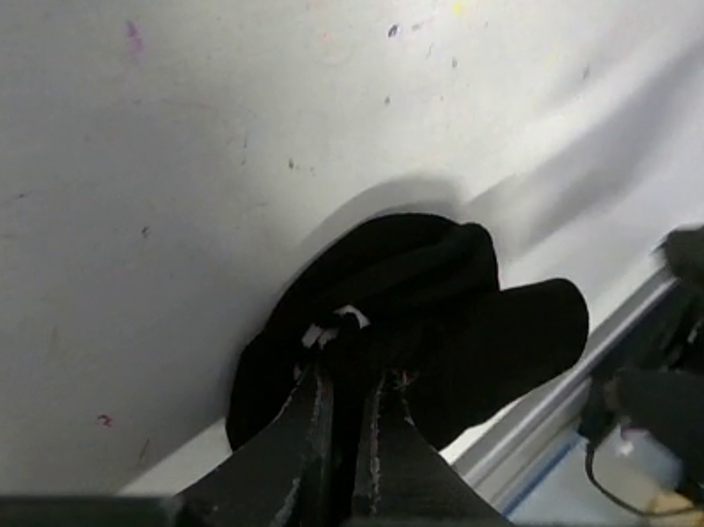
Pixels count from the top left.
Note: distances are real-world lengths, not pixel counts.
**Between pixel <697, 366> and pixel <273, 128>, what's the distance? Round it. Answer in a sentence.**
The distance is about 13 inches.

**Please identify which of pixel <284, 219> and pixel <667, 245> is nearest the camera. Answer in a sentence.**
The closer one is pixel <284, 219>.

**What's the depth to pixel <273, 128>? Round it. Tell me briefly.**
About 5 inches from the camera.

